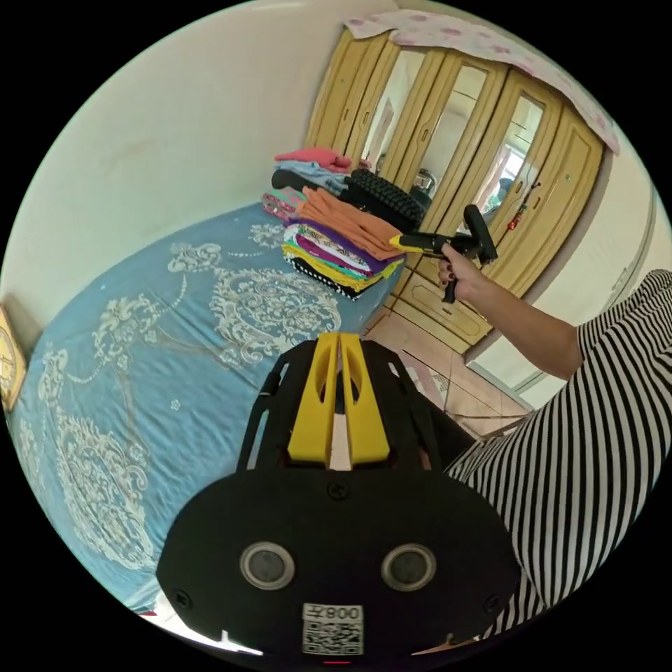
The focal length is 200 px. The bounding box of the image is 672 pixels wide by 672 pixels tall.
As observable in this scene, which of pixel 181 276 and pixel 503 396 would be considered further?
pixel 503 396

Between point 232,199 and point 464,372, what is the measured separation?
9.032 ft

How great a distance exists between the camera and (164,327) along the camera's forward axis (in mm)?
567

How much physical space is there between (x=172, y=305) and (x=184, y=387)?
394 mm

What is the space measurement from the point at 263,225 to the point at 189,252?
0.564 meters

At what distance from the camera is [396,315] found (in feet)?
6.762

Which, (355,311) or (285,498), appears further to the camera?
(355,311)

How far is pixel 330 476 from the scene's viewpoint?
5.1 centimetres

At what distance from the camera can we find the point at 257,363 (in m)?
0.592

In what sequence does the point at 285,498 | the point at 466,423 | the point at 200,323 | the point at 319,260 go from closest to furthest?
the point at 285,498 < the point at 200,323 < the point at 319,260 < the point at 466,423

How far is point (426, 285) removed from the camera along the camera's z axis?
1722 millimetres

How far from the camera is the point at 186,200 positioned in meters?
0.877

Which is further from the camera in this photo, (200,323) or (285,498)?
(200,323)

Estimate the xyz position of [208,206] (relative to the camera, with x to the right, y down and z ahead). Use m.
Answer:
(-0.962, -1.019, 1.060)

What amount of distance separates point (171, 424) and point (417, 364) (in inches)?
71.00

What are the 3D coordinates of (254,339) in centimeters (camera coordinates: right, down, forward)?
(-28.7, -1.1, 64.0)

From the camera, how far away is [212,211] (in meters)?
1.112

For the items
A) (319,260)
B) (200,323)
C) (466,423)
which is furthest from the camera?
(466,423)

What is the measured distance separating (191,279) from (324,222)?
0.664m

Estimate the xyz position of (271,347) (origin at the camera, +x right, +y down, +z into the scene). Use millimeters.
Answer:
(-224, 15, 637)

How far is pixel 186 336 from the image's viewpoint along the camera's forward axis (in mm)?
575

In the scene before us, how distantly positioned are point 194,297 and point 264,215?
1015 millimetres

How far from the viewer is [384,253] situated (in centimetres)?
76.6
